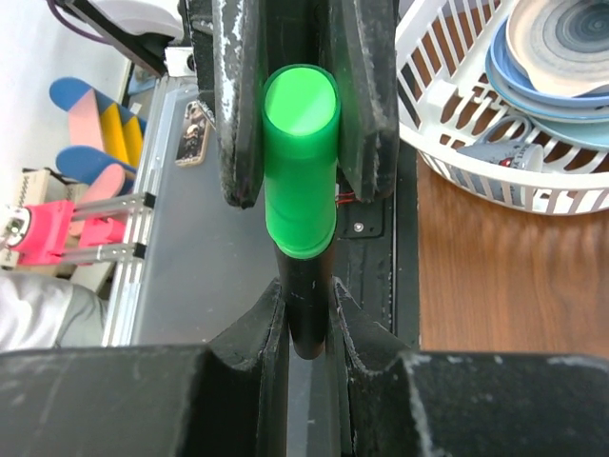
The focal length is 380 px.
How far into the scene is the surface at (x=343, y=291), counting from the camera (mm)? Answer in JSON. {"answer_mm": 118}
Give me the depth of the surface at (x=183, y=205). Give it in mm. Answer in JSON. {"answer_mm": 746}
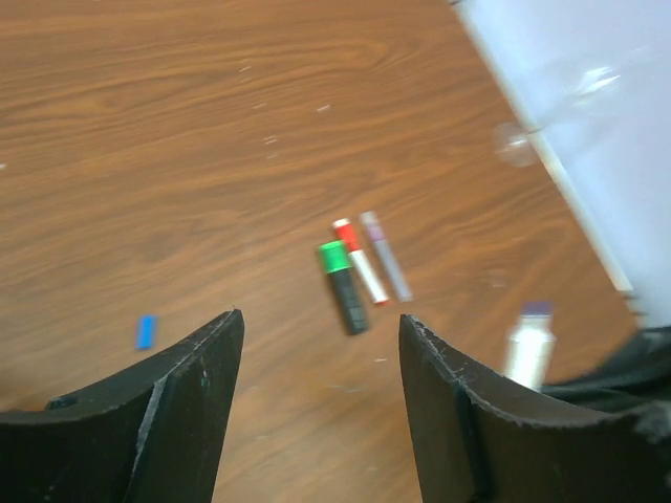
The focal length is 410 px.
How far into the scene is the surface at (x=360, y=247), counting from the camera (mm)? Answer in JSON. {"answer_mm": 497}
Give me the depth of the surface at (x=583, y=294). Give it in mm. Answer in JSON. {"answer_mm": 614}
